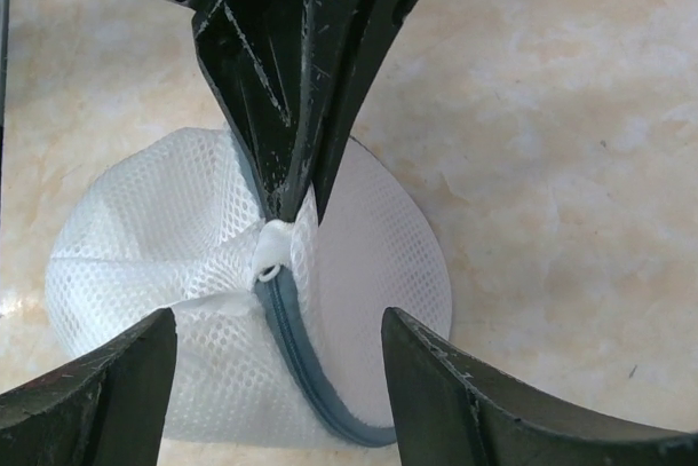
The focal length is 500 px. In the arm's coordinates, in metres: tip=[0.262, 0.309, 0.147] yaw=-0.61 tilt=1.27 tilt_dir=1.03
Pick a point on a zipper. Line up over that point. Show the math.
Zipper: at (296, 358)
Going straight down, the gripper lands at: (282, 325)
Error right in the picture ≈ 0.004 m
Error up in the picture ≈ -0.009 m
Picture right, in the arm's axes = (cos(yaw), sin(yaw)) = (cos(-0.61), sin(-0.61)) = (0.820, -0.573)
Picture up, in the arm's axes = (-sin(yaw), cos(yaw)) = (0.573, 0.820)
Move = error right * picture right + error up * picture up = 0.004 * (0.820, -0.573) + (-0.009) * (0.573, 0.820) = (-0.002, -0.010) m
Target = tip + move = (0.262, 0.309) + (-0.002, -0.010) = (0.260, 0.299) m
Length of the move = sqrt((-0.002)^2 + (-0.010)^2) = 0.010 m
Lined up before moving (within 0.02 m)? 0.010 < 0.02, so yes
